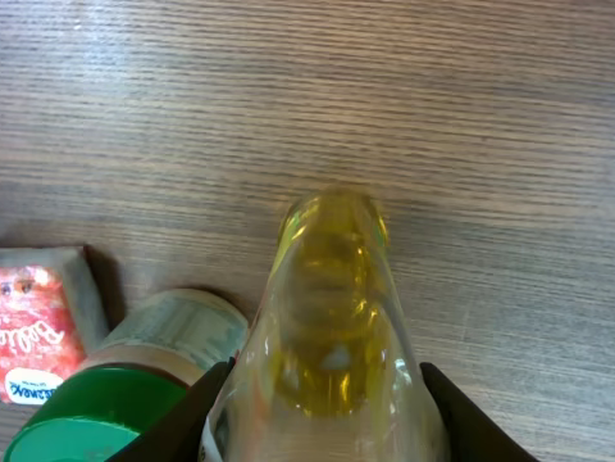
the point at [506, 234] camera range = 17.7 centimeters
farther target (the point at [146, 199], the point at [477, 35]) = The point at [146, 199]
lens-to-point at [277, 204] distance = 18.3 centimeters
